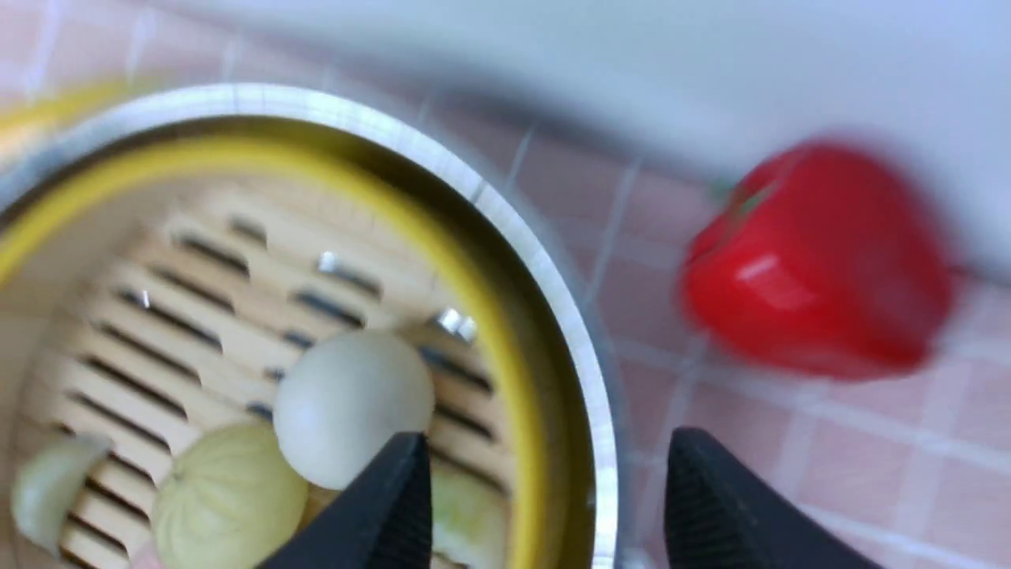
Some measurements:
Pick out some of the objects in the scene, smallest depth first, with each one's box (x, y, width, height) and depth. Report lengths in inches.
1. yellow object: [0, 135, 567, 434]; 8.1 in
2. red bell pepper: [675, 141, 280, 238]; 8.6 in
3. white round vegetable: [273, 331, 161, 159]; 8.6 in
4. metal pot: [0, 84, 630, 483]; 8.8 in
5. yellow object: [152, 424, 156, 145]; 9.2 in
6. pale green vegetable: [431, 462, 78, 107]; 9.3 in
7. pale green vegetable: [12, 434, 100, 122]; 10.6 in
8. yellow steamer basket: [0, 84, 626, 485]; 10.8 in
9. yellow object: [0, 81, 146, 83]; 11.8 in

